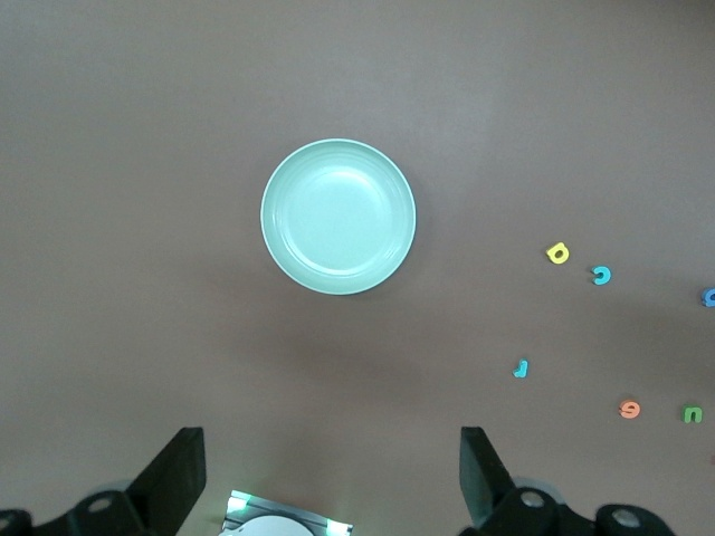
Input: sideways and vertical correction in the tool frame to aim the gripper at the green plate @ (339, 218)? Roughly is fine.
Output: left by 2 cm, then up by 10 cm
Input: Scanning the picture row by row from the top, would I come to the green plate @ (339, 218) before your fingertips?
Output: yes
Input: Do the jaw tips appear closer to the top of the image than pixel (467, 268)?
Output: no
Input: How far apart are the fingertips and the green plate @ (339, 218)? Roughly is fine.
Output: roughly 43 cm
